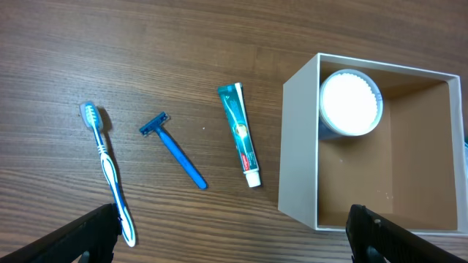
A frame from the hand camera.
(1) The jar lands on which side, left or right, if the image is flipped top-to-bottom?
[1] left [2] right
Solution: 2
(2) Pick true or false: the jar is to the left of the tube.
[1] true [2] false
Solution: 2
